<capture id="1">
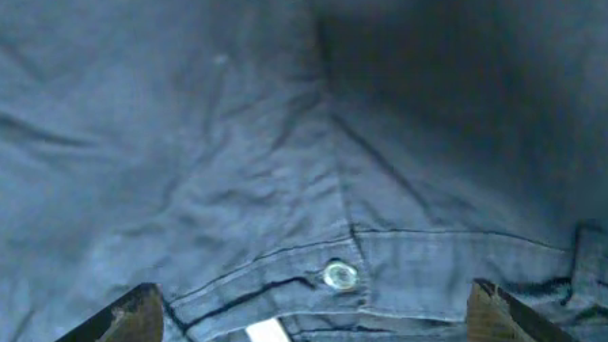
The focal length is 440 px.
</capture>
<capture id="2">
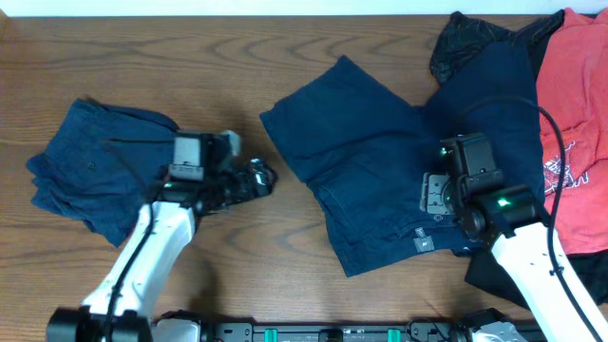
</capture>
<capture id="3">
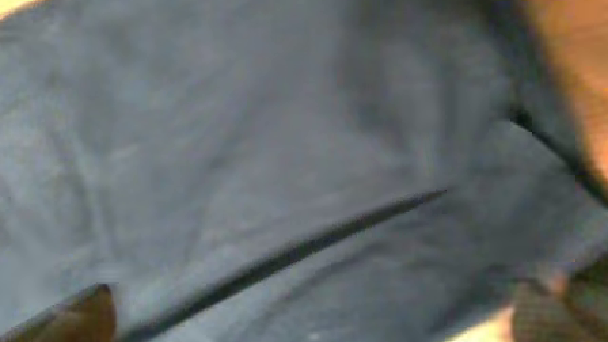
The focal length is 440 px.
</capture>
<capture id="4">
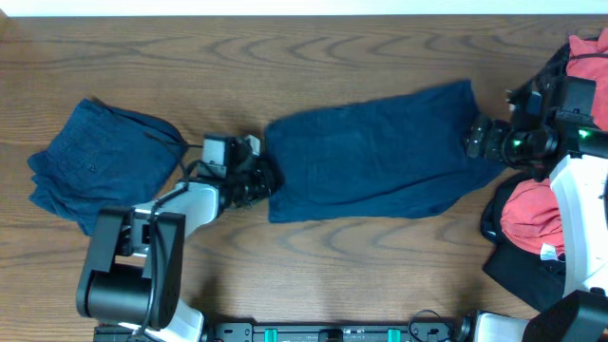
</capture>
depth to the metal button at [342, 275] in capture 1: 0.23 m
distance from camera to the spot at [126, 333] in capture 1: 0.08 m
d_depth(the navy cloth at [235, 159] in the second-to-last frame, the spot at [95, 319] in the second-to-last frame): 0.18 m
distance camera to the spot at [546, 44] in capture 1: 0.23 m
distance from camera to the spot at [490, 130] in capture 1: 0.23 m
